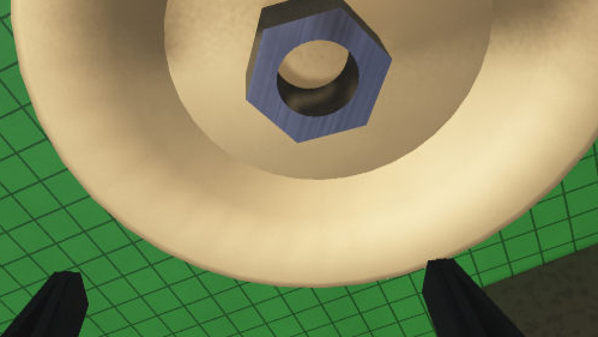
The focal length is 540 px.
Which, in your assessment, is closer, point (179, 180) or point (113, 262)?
point (179, 180)

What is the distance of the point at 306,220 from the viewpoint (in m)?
0.20

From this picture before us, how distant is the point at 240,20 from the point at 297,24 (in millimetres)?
27

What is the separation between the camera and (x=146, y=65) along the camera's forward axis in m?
0.17

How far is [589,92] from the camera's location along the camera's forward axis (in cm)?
17.6

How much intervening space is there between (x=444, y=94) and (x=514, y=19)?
0.104ft

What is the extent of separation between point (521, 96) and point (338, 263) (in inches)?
3.49

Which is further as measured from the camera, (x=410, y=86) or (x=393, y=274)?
(x=393, y=274)

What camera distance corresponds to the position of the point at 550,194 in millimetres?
221

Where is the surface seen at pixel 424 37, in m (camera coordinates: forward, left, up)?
(0.175, -0.041, 0.042)

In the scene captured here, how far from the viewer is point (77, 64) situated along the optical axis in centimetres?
15.9

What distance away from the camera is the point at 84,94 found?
16.4 centimetres

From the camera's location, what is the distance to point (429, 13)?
17.1 centimetres

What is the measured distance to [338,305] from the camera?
248 mm

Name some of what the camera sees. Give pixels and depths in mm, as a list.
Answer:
- plate (355,199): 205 mm
- nut (330,98): 172 mm

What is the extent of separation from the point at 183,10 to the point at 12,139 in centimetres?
8.1

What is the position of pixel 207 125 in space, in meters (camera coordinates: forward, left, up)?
(0.186, 0.032, 0.015)
